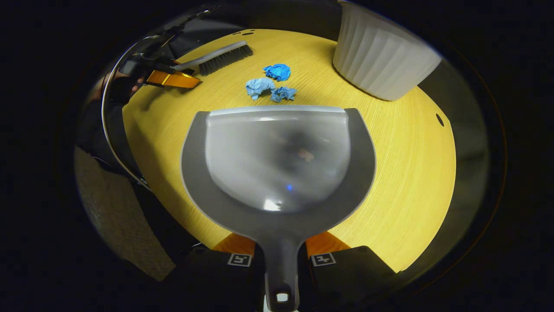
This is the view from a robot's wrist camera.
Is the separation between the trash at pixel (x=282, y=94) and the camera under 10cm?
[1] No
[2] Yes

[1]

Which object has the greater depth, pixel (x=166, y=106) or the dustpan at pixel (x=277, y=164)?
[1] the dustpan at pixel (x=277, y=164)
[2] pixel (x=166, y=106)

[2]

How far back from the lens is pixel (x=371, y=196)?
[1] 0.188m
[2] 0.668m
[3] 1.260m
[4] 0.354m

[1]

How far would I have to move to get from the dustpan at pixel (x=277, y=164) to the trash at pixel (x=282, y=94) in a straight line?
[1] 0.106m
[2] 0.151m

[2]

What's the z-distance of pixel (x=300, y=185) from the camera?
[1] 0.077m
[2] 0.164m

[2]

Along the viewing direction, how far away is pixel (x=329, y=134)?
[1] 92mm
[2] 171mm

[2]

